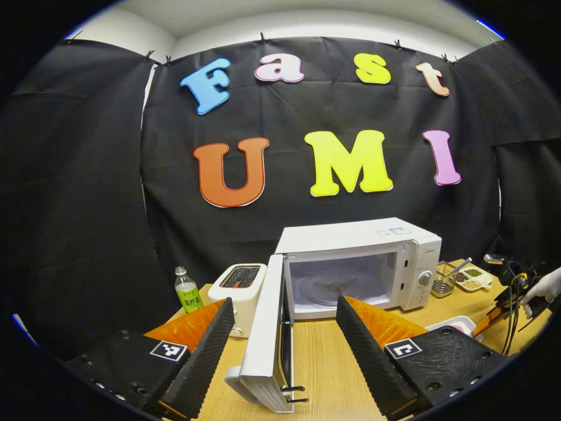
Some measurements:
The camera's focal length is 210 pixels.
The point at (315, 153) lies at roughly 754 millimetres from the camera.
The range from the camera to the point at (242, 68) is 716 millimetres.
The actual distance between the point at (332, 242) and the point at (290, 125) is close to 560 millimetres.
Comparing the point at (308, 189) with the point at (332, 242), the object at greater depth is the point at (308, 189).
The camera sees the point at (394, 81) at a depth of 697 millimetres.
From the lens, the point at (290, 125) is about 748 millimetres away.
